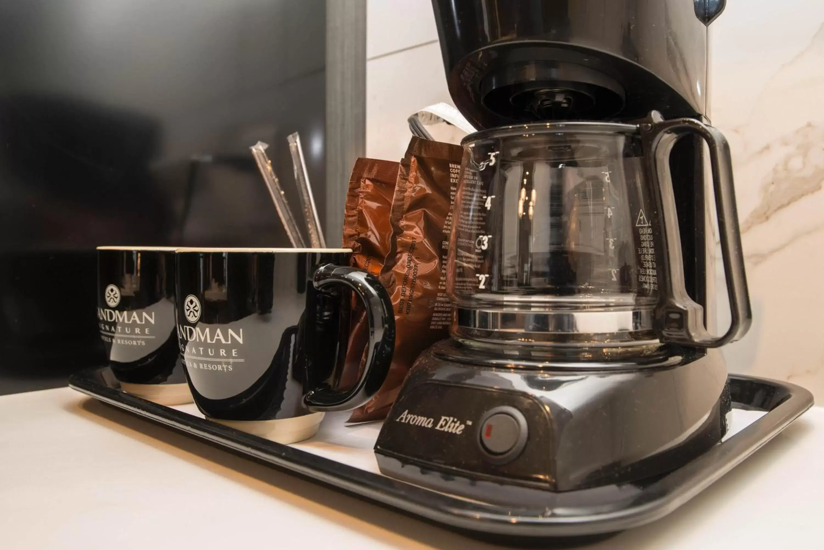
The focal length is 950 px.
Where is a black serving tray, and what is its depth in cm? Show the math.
Pixel: (496, 517)
Edge pixels: (69, 384), (807, 407)
Size in pixels = √((807 − 69)² + (407 − 384)²) = 738 px
Real size ≈ 31.0 cm
Distance from the camera = focal length × real size ÷ size in pixels = 950 × 31.0 ÷ 738 = 39.9 cm
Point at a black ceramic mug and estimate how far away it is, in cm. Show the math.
Pixel: (277, 336)
Edge pixels: (178, 311), (389, 362)
Size in pixels = √((389 − 178)² + (362 − 311)²) = 217 px
Real size ≈ 11.4 cm
Distance from the camera = focal length × real size ÷ size in pixels = 950 × 11.4 ÷ 217 = 49.9 cm
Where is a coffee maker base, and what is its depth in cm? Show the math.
Pixel: (550, 422)
Edge pixels: (377, 439), (728, 410)
Size in pixels = √((728 − 377)² + (439 − 410)²) = 352 px
Real size ≈ 15.3 cm
Distance from the camera = focal length × real size ÷ size in pixels = 950 × 15.3 ÷ 352 = 41.3 cm
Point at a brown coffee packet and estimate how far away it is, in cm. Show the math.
Pixel: (416, 261)
Edge pixels: (384, 417), (436, 142)
Size in pixels = √((436 − 384)² + (417 − 142)²) = 280 px
Real size ≈ 16.4 cm
Distance from the camera = focal length × real size ÷ size in pixels = 950 × 16.4 ÷ 280 = 55.6 cm
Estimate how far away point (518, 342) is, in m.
0.444
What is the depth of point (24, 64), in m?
0.644
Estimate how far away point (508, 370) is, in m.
0.420
